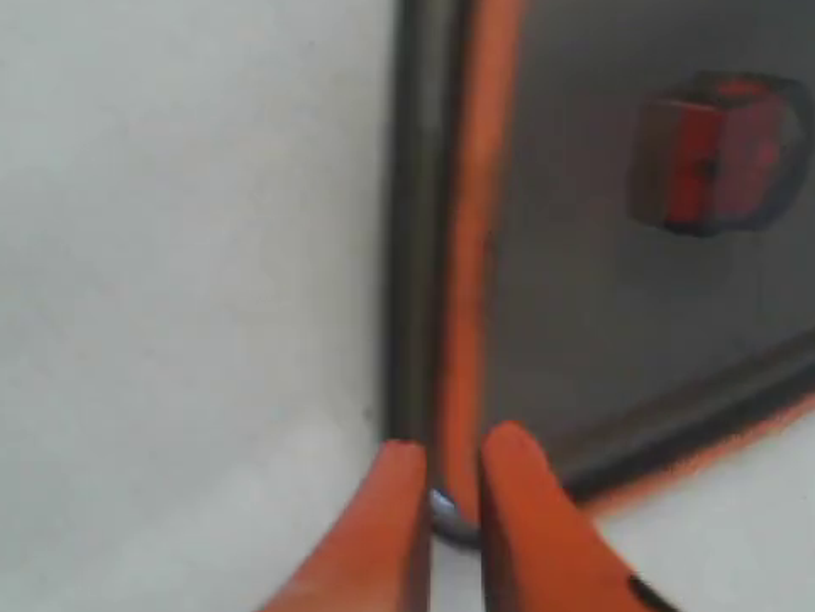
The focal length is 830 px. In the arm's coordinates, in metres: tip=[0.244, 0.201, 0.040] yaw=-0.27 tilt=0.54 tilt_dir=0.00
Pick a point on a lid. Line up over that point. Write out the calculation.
Lid: at (675, 278)
Where the gripper would land: (311, 385)
Error right in the picture: about 0.098 m
Error up in the picture: about 0.013 m
Picture right, in the arm's axes = (cos(yaw), sin(yaw)) = (cos(-0.27), sin(-0.27)) = (0.964, -0.267)
Picture up, in the arm's axes = (-sin(yaw), cos(yaw)) = (0.267, 0.964)
Move = error right * picture right + error up * picture up = 0.098 * (0.964, -0.267) + 0.013 * (0.267, 0.964) = (0.098, -0.014) m
Goal = tip + move = (0.244, 0.201) + (0.098, -0.014) = (0.342, 0.187) m
Length of the move = sqrt(0.098^2 + (-0.014)^2) = 0.099 m
Lined up already (within 0.02 m)? 0.099 >= 0.02, so no
